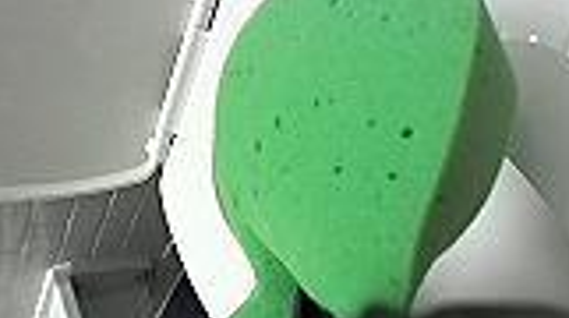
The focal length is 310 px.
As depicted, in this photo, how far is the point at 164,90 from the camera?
0.373 m

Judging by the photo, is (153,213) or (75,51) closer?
(75,51)

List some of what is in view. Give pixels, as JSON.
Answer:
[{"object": "sponge", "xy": [362, 153]}]

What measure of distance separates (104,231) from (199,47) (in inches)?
27.20

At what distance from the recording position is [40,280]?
2.573 ft

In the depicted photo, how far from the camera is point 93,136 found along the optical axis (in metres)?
0.356

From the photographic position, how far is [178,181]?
0.376m

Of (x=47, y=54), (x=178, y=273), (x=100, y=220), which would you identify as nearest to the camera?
(x=47, y=54)

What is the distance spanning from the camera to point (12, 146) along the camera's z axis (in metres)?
0.318

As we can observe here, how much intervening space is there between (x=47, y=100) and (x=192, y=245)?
21.7 centimetres

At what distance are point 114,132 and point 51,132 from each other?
2.46 inches

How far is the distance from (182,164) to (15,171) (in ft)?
0.571

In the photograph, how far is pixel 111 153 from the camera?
0.374 metres

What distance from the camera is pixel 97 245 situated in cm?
83.7

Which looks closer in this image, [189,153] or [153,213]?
[189,153]

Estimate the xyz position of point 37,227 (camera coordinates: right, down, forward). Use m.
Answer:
(-0.569, 0.158, 0.690)

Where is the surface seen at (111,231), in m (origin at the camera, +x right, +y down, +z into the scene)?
(-0.478, 0.200, 0.837)

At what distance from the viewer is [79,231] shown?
2.531ft
